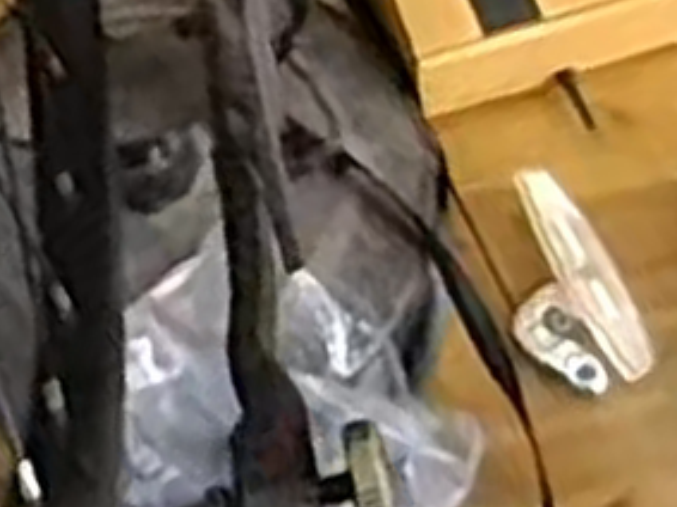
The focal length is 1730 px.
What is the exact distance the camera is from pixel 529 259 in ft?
2.654

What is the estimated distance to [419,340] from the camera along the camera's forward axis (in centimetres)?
76.8

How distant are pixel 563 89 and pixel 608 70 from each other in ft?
0.083

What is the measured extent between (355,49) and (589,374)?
0.192 metres

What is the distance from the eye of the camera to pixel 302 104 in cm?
80.4

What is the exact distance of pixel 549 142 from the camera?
825 mm

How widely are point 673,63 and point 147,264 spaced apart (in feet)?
0.924

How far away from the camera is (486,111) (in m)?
0.830

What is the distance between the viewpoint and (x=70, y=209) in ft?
1.808

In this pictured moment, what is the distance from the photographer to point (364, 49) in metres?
0.829

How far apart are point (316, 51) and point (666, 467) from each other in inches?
9.98

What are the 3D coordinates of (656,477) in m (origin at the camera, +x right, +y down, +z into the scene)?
(0.141, 0.100, 0.766)

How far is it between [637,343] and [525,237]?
75 millimetres

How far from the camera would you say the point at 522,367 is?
0.783 m

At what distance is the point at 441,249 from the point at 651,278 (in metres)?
0.101

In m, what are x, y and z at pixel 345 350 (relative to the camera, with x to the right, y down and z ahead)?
(0.003, 0.042, 0.755)

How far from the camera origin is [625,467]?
76.8cm

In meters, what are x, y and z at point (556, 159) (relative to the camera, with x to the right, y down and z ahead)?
(0.103, -0.045, 0.820)
